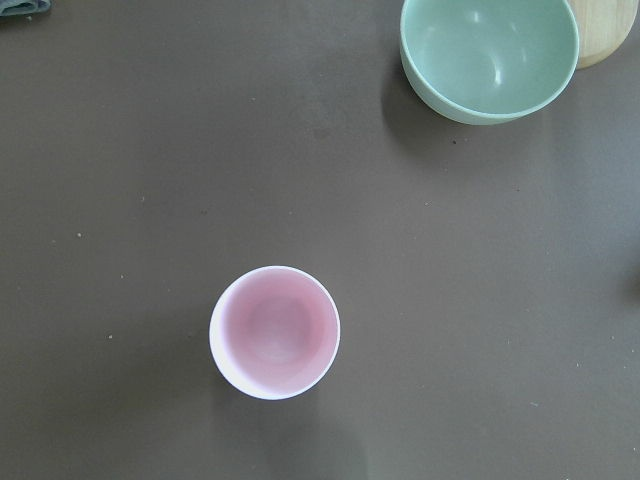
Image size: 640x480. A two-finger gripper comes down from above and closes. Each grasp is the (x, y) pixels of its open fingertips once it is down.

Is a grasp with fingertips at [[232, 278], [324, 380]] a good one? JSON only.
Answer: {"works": true}

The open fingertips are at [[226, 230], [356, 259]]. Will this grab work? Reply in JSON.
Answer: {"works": false, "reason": "slips"}

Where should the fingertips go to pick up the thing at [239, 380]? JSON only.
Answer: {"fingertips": [[223, 286], [331, 372]]}

